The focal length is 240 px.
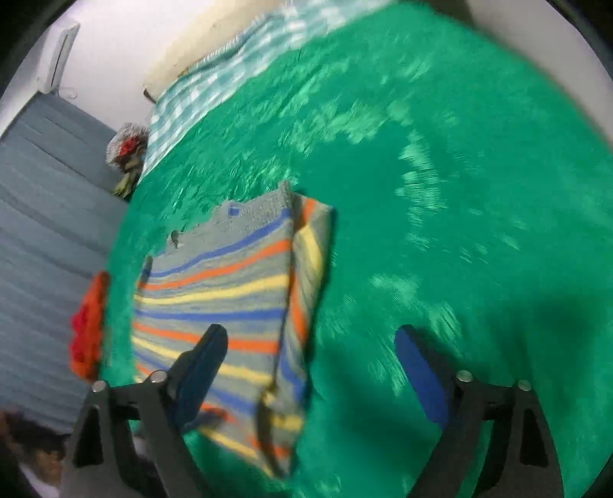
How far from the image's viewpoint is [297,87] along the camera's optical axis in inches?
13.63

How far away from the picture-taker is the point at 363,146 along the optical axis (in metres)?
0.20

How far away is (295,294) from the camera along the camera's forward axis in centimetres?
18.6

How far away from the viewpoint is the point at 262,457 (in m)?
0.15

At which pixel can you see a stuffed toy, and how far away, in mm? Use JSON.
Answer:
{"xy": [127, 149], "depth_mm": 1669}

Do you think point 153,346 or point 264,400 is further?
point 153,346

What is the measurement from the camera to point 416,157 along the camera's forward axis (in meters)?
0.16

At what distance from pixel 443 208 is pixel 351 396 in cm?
13.8

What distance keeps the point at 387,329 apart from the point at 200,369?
4.29 inches

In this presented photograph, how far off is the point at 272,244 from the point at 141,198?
114.1 centimetres

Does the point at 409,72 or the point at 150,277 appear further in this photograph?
the point at 150,277

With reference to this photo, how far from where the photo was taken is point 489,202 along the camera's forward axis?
0.12 m

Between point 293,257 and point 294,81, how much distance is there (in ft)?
1.29

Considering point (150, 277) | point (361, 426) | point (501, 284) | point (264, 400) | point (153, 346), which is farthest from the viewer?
point (150, 277)

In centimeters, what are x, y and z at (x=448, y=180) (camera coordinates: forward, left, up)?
(13.9, -9.6, 5.8)

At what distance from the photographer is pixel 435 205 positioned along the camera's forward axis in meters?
0.14

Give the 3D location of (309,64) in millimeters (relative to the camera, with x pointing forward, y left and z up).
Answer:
(374, 4, 422)

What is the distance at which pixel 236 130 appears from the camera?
0.43 m
